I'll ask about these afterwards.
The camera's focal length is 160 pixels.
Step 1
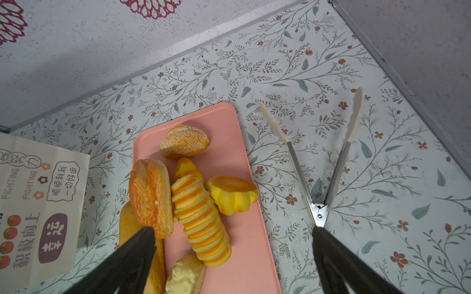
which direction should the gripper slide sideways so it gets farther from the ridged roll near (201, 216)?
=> right
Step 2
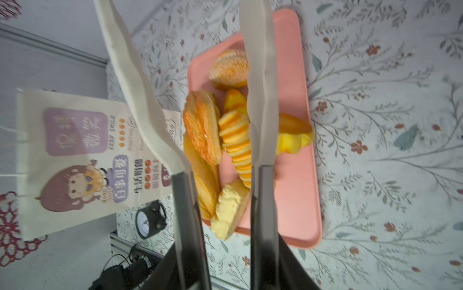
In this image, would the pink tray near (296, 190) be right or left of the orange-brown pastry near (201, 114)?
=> right
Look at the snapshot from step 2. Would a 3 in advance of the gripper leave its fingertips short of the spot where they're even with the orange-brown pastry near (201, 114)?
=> yes
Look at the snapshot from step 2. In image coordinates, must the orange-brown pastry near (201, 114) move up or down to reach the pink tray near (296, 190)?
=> down
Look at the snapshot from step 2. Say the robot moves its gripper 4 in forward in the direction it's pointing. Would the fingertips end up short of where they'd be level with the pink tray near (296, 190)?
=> yes
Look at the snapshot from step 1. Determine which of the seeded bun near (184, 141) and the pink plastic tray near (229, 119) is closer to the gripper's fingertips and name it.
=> seeded bun
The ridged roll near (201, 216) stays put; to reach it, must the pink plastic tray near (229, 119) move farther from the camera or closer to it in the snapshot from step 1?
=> closer
